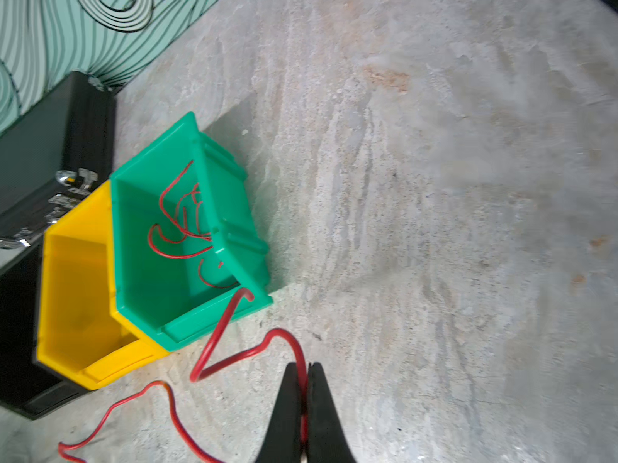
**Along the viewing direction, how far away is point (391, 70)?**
0.257 meters, roughly.

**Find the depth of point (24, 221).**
The camera is 0.413 meters from point (24, 221).

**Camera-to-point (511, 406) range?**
Depth: 0.172 meters.

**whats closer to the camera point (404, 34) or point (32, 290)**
Point (404, 34), it seems.

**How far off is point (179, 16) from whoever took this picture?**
Roughly 0.442 meters from the viewpoint.

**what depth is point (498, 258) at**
About 0.192 meters.

